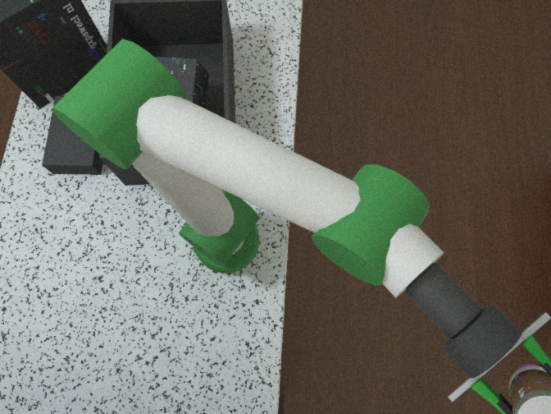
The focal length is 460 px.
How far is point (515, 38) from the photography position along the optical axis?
6.472ft

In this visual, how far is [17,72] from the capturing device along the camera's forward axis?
0.807 metres

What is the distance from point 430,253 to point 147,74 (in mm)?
309

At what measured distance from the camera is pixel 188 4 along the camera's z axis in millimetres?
835

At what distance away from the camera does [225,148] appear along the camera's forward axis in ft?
1.429

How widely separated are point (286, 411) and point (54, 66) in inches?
48.12

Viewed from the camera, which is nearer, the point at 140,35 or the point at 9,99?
the point at 140,35

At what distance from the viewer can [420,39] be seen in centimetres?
197.8

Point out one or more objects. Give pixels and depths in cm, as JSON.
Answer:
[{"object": "box", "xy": [36, 42], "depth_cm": 78.4}, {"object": "bottle", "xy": [537, 393], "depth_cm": 34.7}]

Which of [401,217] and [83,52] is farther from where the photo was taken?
[83,52]

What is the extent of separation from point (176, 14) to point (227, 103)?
228 millimetres

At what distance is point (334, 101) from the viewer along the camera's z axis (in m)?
1.889

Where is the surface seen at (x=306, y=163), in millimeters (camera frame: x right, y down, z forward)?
(30, -42, 449)

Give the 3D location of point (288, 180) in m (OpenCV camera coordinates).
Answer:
(0.012, -0.025, 0.436)

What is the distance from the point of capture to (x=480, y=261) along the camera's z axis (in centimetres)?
166.7

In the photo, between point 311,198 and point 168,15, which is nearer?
point 311,198

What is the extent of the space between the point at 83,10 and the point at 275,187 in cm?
56.6

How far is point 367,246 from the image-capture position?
0.422 m
